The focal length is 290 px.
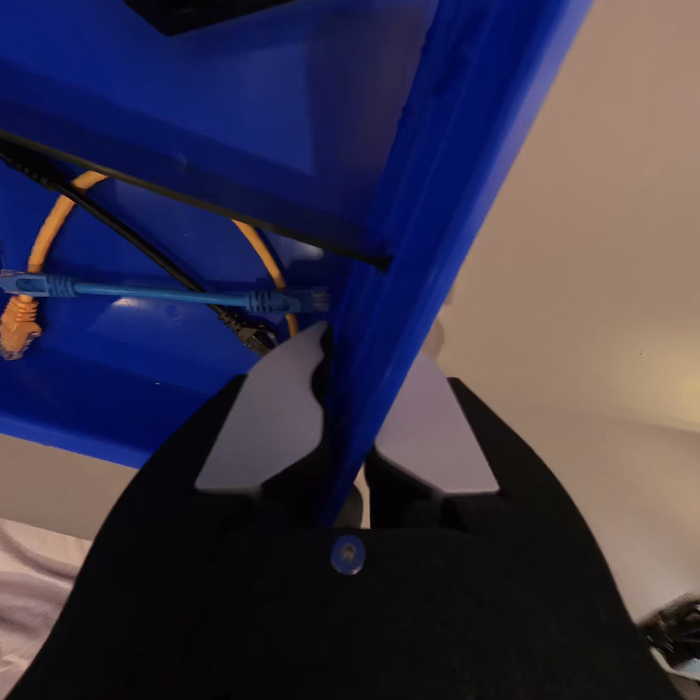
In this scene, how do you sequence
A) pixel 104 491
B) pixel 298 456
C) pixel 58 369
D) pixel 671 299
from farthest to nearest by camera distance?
pixel 104 491, pixel 58 369, pixel 671 299, pixel 298 456

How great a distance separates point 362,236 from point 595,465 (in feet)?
0.725

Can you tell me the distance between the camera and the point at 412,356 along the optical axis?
0.066 metres

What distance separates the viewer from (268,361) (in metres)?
0.099

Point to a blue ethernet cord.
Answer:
(159, 292)

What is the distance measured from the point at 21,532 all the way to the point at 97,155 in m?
0.412

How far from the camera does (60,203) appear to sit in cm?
13.7

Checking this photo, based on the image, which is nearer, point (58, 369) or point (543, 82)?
point (543, 82)

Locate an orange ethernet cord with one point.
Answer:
(49, 234)

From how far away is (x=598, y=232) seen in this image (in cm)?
13.7

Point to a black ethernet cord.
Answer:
(136, 242)

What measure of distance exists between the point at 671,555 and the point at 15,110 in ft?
1.600

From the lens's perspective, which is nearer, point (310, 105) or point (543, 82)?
point (543, 82)

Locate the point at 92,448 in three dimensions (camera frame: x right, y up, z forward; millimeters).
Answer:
(-146, -56, 166)

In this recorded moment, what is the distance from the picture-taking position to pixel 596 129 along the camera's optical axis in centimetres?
12.0

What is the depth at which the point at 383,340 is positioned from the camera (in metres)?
0.074

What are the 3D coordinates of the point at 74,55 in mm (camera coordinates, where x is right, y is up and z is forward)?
(-107, 115, 114)

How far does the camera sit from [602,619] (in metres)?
0.045

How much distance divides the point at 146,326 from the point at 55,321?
0.054 meters

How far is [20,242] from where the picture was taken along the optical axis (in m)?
0.153
